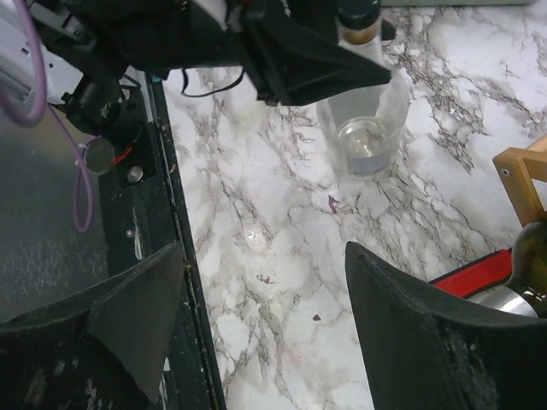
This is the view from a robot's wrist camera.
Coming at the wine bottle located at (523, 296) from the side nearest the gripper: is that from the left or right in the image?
left

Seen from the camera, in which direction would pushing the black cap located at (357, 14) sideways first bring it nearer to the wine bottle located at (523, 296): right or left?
right

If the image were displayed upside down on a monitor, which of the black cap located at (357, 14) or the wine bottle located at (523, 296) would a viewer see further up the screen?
the wine bottle

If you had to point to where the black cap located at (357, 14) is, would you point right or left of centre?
right

